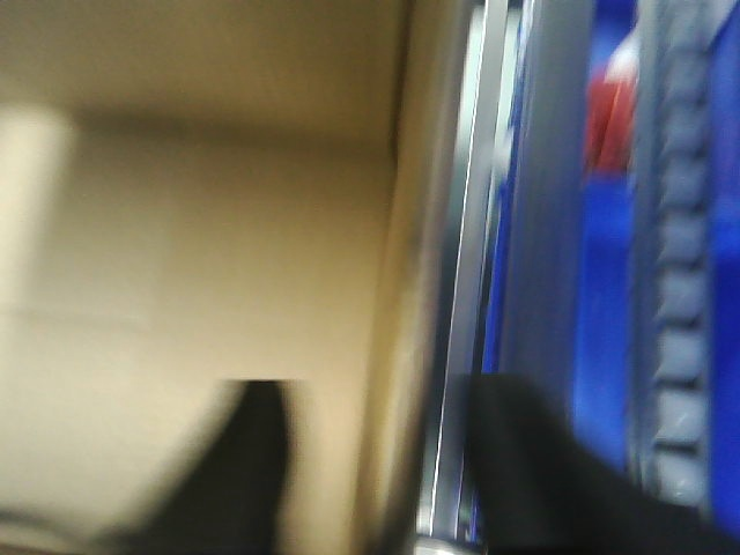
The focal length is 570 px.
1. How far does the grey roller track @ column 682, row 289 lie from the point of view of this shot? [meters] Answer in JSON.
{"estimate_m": 0.348}
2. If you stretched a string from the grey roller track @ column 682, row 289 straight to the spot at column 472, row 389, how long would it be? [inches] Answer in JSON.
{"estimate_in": 11.6}
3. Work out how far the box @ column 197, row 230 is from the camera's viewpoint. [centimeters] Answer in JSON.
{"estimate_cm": 32.9}
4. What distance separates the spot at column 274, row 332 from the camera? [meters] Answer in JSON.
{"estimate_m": 0.303}
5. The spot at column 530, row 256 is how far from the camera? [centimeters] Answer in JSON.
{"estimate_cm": 32.8}
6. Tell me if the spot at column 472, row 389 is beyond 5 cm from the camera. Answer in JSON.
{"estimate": true}
